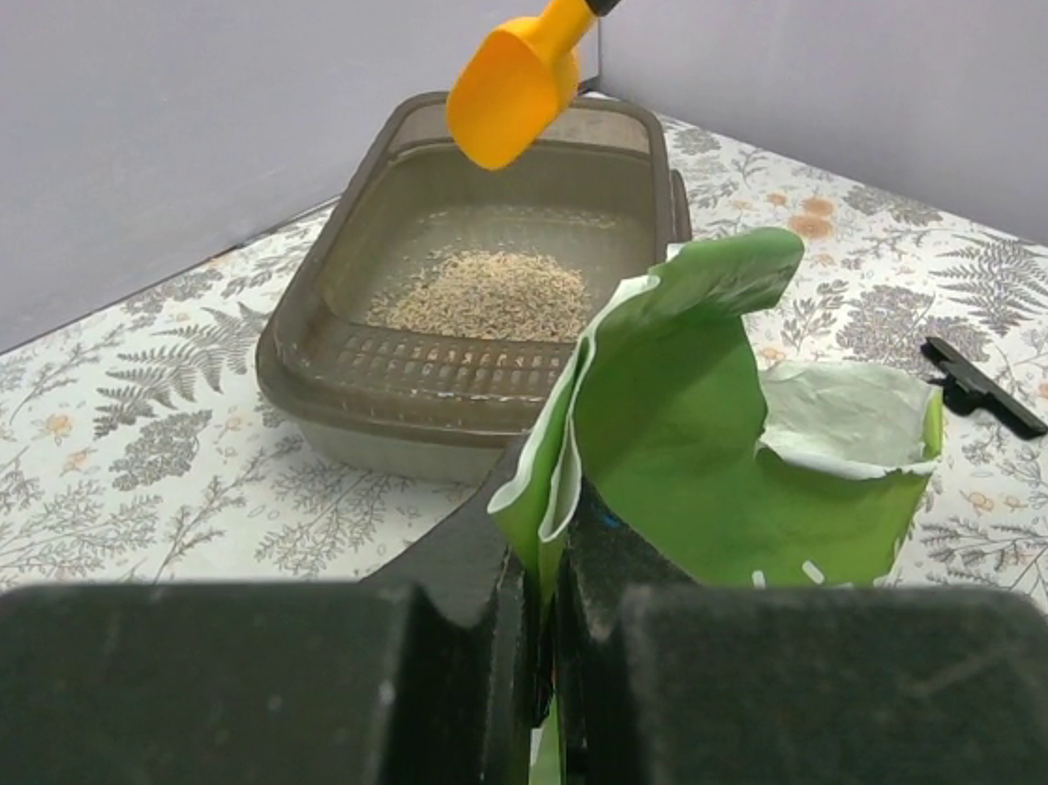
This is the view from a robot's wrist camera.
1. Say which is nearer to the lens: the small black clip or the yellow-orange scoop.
the yellow-orange scoop
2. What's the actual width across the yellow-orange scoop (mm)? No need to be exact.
55 mm
